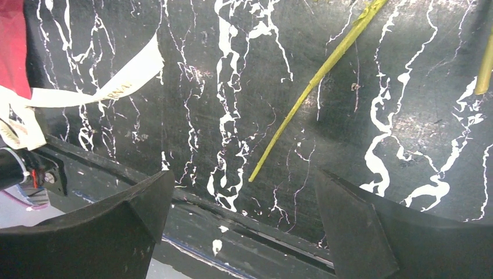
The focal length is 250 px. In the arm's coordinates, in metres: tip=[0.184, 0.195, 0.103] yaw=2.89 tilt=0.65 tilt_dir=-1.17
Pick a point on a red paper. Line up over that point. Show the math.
Red paper: pixel (13, 21)
Going straight down, the gripper lands at: (276, 131)
Error right in the image ≈ -0.332 m
Error up in the image ≈ 0.095 m
Image right, in the arm's axes = (cos(yaw), sin(yaw)) = (cos(2.89), sin(2.89)) = (-0.969, 0.249)
Image up, in the arm's axes = (-sin(yaw), cos(yaw)) = (-0.249, -0.969)
Move = error right · image right + error up · image up = -0.332 · (-0.969, 0.249) + 0.095 · (-0.249, -0.969) = (0.298, -0.175) m
Goal = tip + move = (0.184, 0.195) + (0.298, -0.175) = (0.482, 0.020) m
Distance to move = √(0.298² + (-0.175)²) = 0.346 m
Lined up before moving (within 0.02 m)? 0.346 ≥ 0.02, so no
